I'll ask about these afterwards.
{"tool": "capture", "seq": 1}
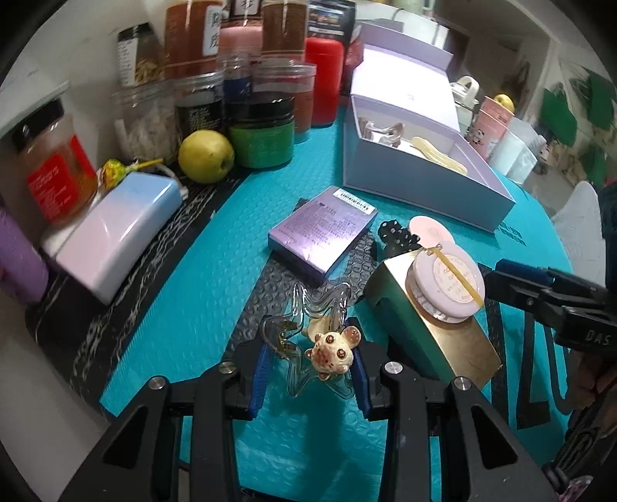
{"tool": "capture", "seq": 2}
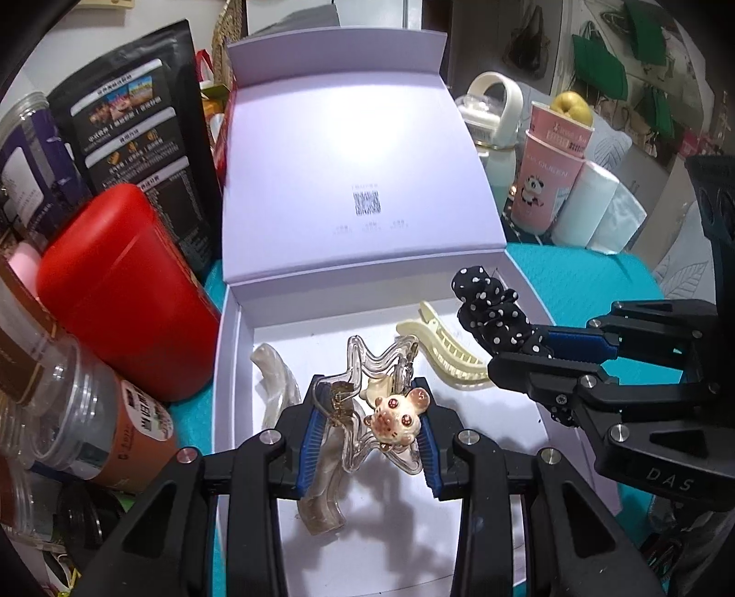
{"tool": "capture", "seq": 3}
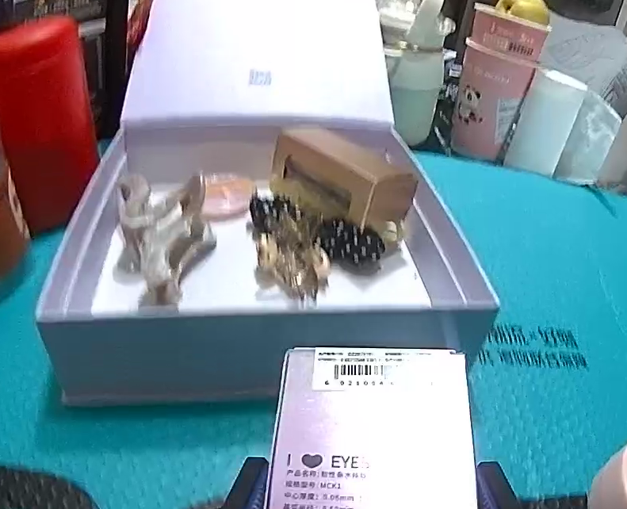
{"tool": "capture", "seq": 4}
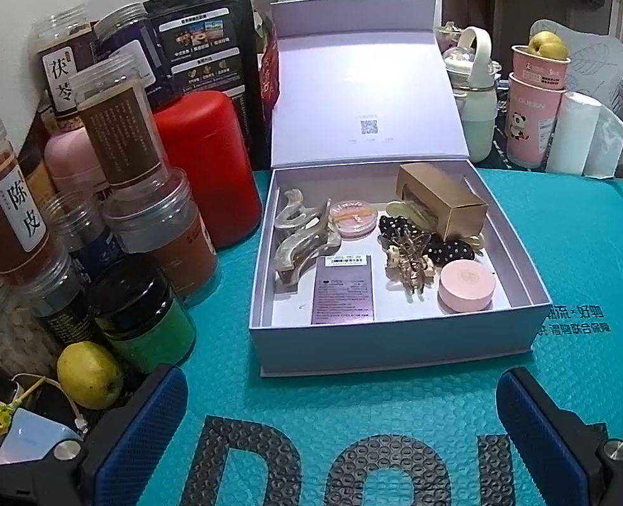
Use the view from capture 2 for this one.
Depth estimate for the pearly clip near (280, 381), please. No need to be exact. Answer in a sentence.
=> Relative to the camera, the pearly clip near (280, 381) sits at a depth of 6 inches.
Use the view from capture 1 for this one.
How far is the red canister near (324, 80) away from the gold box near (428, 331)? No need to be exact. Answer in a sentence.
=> A straight line from the red canister near (324, 80) to the gold box near (428, 331) would be 14 inches long.
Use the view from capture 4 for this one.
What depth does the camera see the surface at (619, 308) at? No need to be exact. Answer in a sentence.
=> The camera sees the surface at (619, 308) at a depth of 11 inches.
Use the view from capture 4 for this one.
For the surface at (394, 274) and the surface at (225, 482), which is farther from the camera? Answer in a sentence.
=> Depth comparison of the surface at (394, 274) and the surface at (225, 482): the farther is the surface at (394, 274).
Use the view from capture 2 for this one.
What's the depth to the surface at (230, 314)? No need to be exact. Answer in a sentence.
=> Seen from the camera, the surface at (230, 314) lies at a depth of 7 inches.
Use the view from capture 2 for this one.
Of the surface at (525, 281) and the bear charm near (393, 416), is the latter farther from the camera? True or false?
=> False
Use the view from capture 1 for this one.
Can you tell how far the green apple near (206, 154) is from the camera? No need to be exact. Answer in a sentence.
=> The distance between the lens and the green apple near (206, 154) is 7 inches.
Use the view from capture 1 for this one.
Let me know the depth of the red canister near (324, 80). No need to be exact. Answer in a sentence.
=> Relative to the camera, the red canister near (324, 80) sits at a depth of 11 inches.
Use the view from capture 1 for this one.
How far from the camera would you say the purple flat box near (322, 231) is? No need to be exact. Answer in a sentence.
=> Relative to the camera, the purple flat box near (322, 231) sits at a depth of 7 inches.
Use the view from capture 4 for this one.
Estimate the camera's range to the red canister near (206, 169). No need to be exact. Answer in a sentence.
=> The range from the camera to the red canister near (206, 169) is 14 inches.
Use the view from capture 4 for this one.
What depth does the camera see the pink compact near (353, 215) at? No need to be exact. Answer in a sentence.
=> Measured from the camera, the pink compact near (353, 215) is 16 inches away.
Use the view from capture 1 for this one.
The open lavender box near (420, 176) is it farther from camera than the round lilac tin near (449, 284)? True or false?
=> True
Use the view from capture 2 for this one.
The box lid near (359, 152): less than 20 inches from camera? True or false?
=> True
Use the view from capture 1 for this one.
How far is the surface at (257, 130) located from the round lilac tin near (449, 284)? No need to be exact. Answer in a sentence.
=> The round lilac tin near (449, 284) lies at a distance from the surface at (257, 130) of about 8 inches.
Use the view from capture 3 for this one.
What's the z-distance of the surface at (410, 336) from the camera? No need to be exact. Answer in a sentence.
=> The scene depth at the surface at (410, 336) is 9 inches.
